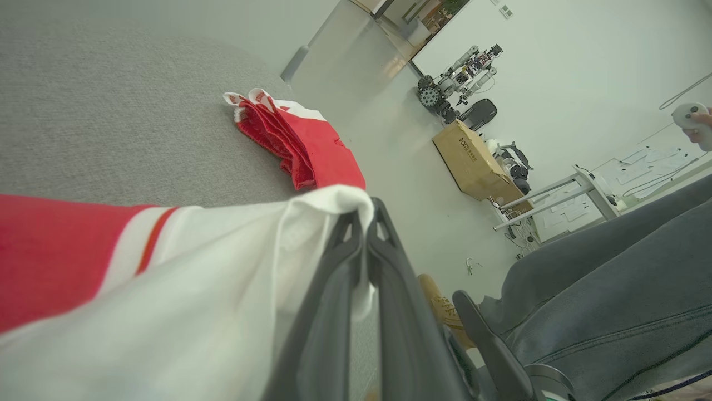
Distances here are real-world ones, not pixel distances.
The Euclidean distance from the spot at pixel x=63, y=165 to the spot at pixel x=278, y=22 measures 755 mm.
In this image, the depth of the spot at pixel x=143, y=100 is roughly 254 mm.
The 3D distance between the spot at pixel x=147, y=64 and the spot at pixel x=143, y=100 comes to 66 mm.
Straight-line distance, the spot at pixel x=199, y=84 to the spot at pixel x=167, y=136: 109 mm.
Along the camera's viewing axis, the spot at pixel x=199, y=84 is 325 mm out.
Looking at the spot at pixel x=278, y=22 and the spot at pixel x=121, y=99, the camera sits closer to the spot at pixel x=121, y=99.
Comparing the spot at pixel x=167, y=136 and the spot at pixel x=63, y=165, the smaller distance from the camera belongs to the spot at pixel x=63, y=165.
